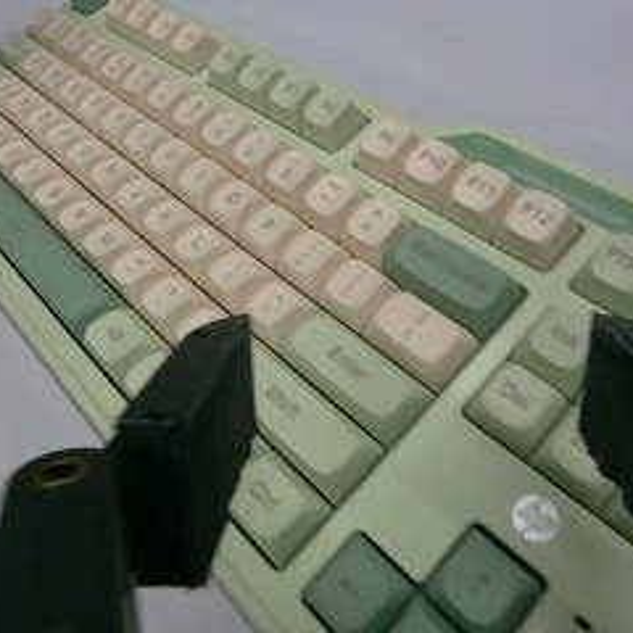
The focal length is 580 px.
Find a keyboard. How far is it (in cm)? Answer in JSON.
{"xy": [162, 183], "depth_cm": 20.8}
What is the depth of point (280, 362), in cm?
15.5
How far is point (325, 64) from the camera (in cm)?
28.0
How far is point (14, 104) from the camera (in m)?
0.246
